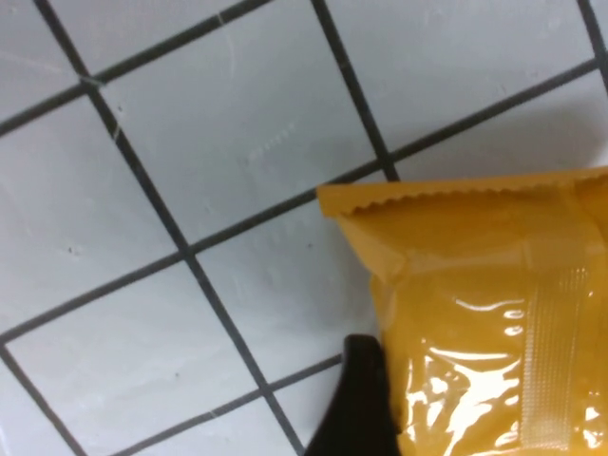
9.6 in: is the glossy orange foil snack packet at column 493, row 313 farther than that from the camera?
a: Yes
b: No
b: No
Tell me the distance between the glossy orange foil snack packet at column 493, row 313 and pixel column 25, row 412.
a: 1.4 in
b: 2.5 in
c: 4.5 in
c: 4.5 in
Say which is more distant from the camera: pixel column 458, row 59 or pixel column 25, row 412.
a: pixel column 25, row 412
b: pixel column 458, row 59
a: pixel column 25, row 412
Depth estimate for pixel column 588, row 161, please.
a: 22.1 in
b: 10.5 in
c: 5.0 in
c: 5.0 in
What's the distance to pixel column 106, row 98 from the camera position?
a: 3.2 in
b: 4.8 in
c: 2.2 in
b: 4.8 in
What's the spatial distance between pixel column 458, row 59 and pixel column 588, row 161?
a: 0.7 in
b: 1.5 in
b: 1.5 in
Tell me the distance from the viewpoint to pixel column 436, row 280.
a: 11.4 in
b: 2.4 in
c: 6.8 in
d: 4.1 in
d: 4.1 in
